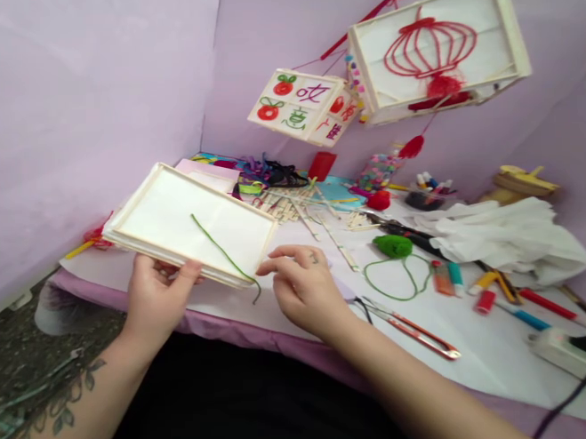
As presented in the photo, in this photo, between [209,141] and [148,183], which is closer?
[148,183]

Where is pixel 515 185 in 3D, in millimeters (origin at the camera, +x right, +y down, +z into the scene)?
(413, -98, 662)

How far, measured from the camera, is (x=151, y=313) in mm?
271

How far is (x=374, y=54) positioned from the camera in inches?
18.17

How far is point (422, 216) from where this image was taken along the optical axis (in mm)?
759

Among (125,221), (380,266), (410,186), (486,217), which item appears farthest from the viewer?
(410,186)

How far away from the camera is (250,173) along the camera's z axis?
0.717m

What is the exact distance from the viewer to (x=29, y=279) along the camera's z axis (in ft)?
0.963

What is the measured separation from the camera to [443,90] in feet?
1.503

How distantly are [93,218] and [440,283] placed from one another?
0.569 meters

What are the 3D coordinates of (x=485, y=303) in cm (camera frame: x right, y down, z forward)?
(27.1, 15.7, 53.5)

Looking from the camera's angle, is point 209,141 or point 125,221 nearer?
point 125,221

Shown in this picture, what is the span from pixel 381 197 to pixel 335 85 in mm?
358

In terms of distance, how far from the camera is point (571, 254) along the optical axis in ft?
1.937

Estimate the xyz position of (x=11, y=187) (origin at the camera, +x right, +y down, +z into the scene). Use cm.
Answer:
(-27.8, -3.9, 21.7)

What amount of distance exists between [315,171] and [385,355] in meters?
0.588

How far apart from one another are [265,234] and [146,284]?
0.175m

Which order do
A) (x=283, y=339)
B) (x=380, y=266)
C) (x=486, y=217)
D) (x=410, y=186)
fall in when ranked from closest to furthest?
1. (x=283, y=339)
2. (x=380, y=266)
3. (x=486, y=217)
4. (x=410, y=186)

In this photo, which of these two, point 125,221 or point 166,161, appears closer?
point 125,221

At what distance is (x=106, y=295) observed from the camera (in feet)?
1.169

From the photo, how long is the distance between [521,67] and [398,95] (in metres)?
0.148

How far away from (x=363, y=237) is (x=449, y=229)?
163 mm

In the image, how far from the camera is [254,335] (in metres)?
0.373
